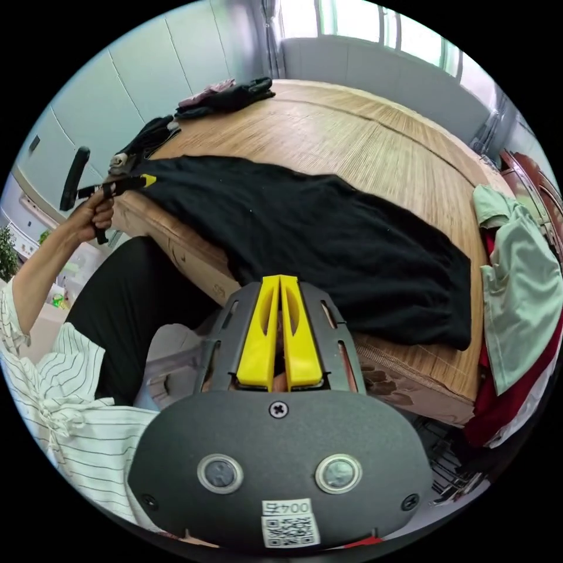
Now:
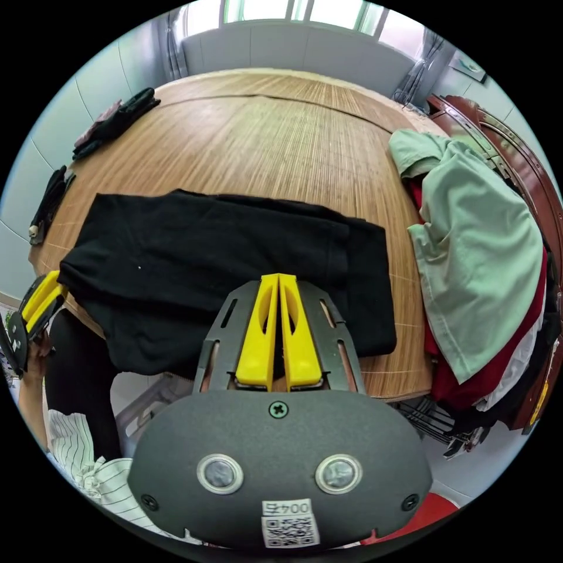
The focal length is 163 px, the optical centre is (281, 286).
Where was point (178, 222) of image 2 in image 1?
[339, 200]
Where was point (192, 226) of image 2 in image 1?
[351, 208]
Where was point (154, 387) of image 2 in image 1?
[189, 352]
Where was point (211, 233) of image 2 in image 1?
[367, 219]
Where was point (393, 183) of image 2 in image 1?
[473, 228]
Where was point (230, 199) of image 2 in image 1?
[380, 200]
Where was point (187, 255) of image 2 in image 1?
[349, 227]
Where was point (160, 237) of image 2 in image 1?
[323, 204]
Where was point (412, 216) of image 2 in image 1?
[483, 259]
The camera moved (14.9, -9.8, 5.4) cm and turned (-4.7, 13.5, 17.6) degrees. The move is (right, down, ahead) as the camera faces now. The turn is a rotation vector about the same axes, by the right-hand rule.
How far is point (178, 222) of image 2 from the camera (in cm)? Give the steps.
Same point in image 1: (339, 200)
Lens distortion: too large to triangulate
Depth ≈ 21.5 cm
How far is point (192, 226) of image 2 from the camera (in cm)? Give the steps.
Same point in image 1: (351, 208)
Lens distortion: too large to triangulate
Depth ≈ 21.7 cm
